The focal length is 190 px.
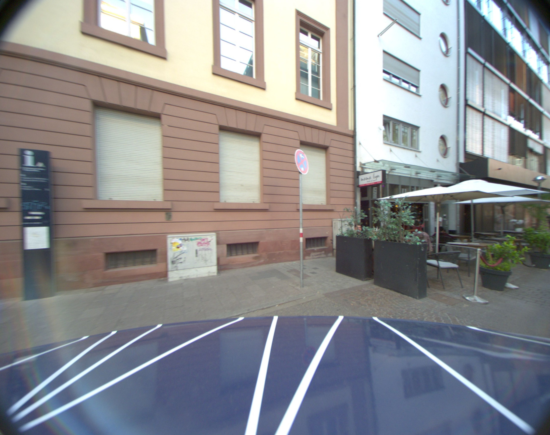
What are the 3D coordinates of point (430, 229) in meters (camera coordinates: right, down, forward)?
(8.18, 0.53, 10.25)

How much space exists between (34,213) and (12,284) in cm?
143

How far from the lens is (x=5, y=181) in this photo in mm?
3603

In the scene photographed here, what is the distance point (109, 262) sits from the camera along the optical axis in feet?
14.4

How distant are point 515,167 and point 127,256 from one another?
25.6 meters

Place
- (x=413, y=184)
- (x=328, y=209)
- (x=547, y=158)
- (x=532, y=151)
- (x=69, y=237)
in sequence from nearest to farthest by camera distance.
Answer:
1. (x=69, y=237)
2. (x=328, y=209)
3. (x=413, y=184)
4. (x=532, y=151)
5. (x=547, y=158)

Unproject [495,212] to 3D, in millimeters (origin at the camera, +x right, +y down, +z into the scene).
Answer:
(15837, -530, 13944)

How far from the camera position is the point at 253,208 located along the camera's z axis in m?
5.75

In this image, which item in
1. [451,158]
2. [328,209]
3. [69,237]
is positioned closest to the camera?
[69,237]

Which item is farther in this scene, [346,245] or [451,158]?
[451,158]

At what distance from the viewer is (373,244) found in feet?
14.6

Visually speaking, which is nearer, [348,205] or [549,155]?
[348,205]

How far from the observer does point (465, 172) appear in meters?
11.1

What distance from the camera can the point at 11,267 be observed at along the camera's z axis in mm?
3632

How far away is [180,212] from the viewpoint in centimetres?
495

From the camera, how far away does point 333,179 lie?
23.4 feet

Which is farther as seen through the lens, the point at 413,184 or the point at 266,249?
the point at 413,184

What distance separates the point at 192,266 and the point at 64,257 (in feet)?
7.96

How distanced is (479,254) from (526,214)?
417 inches

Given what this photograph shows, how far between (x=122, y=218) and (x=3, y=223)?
5.82ft

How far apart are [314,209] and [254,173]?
7.73ft

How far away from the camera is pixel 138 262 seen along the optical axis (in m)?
4.64

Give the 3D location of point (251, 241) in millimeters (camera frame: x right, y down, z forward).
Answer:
(-739, 642, 5743)
